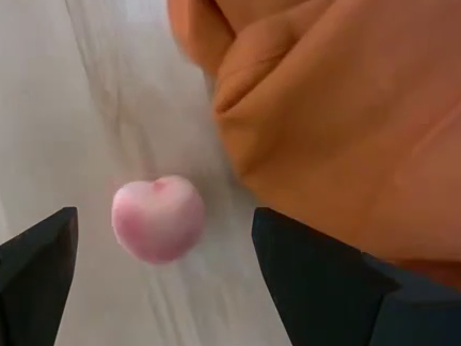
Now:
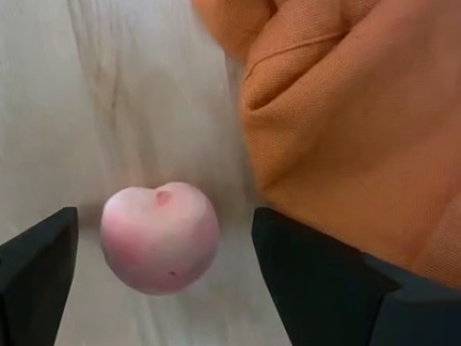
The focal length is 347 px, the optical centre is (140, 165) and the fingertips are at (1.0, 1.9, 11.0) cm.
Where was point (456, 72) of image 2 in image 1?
[391, 73]
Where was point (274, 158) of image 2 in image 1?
[245, 151]
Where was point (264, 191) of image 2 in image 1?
[242, 178]
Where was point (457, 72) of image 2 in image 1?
[392, 73]
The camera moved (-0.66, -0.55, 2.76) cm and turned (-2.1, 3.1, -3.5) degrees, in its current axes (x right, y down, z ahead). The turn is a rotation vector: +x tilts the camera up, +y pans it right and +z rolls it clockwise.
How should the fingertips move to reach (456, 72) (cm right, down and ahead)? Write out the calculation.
Match in image 1: (391, 73)
Lens distortion: small
Without the rotation = (391, 73) rotated by (2.1, -3.1, 3.5) degrees = (371, 78)
Shift in x = 371 - 456 = -85 px
Pixels from centre = 371 - 140 = 231 px
Depth = (focal length × move right - pixels from centre × move ahead) / shift = (347 × (-0.66) - 231 × 2.76) / (-85) = (-229.02 - 637.56) / (-85) = -866.58 / (-85) = 10.2 cm
Right of the camera = (x - centre x) × depth / focal length = (456 - 140) × 10.2 / 347 = 9.3 cm
Down from the camera = (y - centre y) × depth / focal length = (72 - 165) × 10.2 / 347 = -2.7 cm
From the fingertips = (right, down, depth) - fingertips = (9.3, -2.7, 10.2) - (1.0, 1.9, 11.0) = (8.3, -4.6, -0.8) cm
Between the fingers? no
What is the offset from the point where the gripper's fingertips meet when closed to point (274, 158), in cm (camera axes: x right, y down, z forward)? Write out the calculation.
Match in image 1: (245, 151)
Lens distortion: small
Without the rotation = (245, 151) rotated by (2.1, -3.1, 3.5) degrees = (226, 144)
Shift in x = 226 - 274 = -48 px
Pixels from centre = 226 - 140 = 86 px
Depth = (focal length × move right - pixels from centre × move ahead) / shift = (347 × (-0.66) - 86 × 2.76) / (-48) = (-229.02 - 237.36) / (-48) = -466.38 / (-48) = 9.7 cm
Right of the camera = (x - centre x) × depth / focal length = (274 - 140) × 9.7 / 347 = 3.7 cm
Down from the camera = (y - centre y) × depth / focal length = (158 - 165) × 9.7 / 347 = -0.2 cm
From the fingertips = (right, down, depth) - fingertips = (3.7, -0.2, 9.7) - (1.0, 1.9, 11.0) = (2.7, -2.1, -1.3) cm
Between the fingers? no
